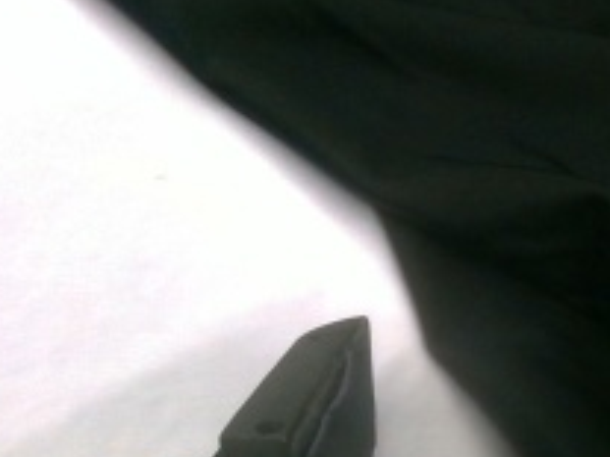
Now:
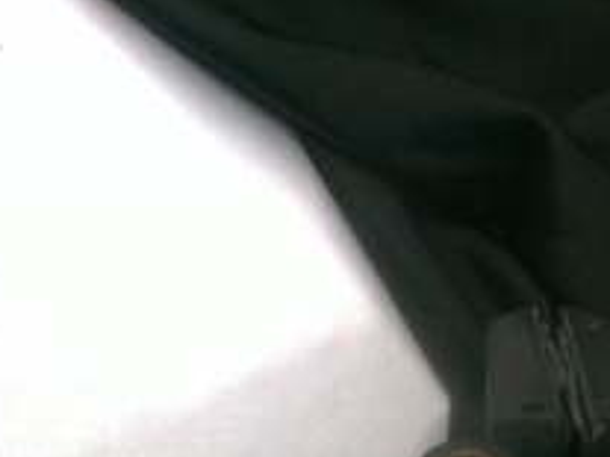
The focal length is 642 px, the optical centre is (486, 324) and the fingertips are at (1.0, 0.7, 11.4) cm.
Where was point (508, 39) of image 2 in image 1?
[583, 112]
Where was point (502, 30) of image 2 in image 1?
[577, 104]
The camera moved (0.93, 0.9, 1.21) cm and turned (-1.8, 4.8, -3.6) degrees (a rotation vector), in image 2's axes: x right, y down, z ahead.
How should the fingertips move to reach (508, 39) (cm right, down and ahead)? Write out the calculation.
Same point in image 1: (583, 112)
Lens distortion: small
Corrected for the turn = (583, 112) rotated by (1.8, -4.8, 3.6) degrees = (543, 97)
Parallax in y = 97 - 39 = 58 px
Pixels from centre = 97 - 324 = -227 px
Depth = (focal length * move down - pixels from centre * move ahead) / parallax = (642 * 0.9 - (-227) * 1.21) / 58 = (577.8 - (-274.67)) / 58 = 852.47 / 58 = 14.7 cm
Right of the camera = (x - centre x) * depth / focal length = (508 - 486) * 14.7 / 642 = 0.5 cm
Down from the camera = (y - centre y) * depth / focal length = (39 - 324) * 14.7 / 642 = -6.5 cm
From the fingertips = (right, down, depth) - fingertips = (0.5, -6.5, 14.7) - (1.0, 0.7, 11.4) = (-0.5, -7.2, 3.3) cm
Is that point where the fingertips would close? no
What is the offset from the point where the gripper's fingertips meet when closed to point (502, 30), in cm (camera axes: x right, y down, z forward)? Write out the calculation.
Same point in image 1: (577, 104)
Lens distortion: small
Corrected for the turn = (577, 104) rotated by (1.8, -4.8, 3.6) degrees = (538, 88)
Parallax in y = 88 - 30 = 58 px
Pixels from centre = 88 - 324 = -236 px
Depth = (focal length * move down - pixels from centre * move ahead) / parallax = (642 * 0.9 - (-236) * 1.21) / 58 = (577.8 - (-285.56)) / 58 = 863.36 / 58 = 14.9 cm
Right of the camera = (x - centre x) * depth / focal length = (502 - 486) * 14.9 / 642 = 0.4 cm
Down from the camera = (y - centre y) * depth / focal length = (30 - 324) * 14.9 / 642 = -6.8 cm
From the fingertips = (right, down, depth) - fingertips = (0.4, -6.8, 14.9) - (1.0, 0.7, 11.4) = (-0.6, -7.5, 3.5) cm
Is that point where the fingertips would close? no
